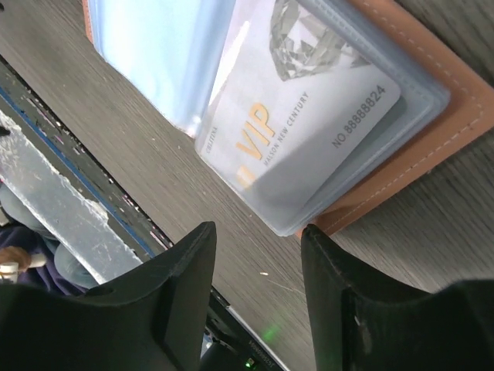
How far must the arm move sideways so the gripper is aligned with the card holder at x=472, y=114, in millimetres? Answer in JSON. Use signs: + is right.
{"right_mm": 55}
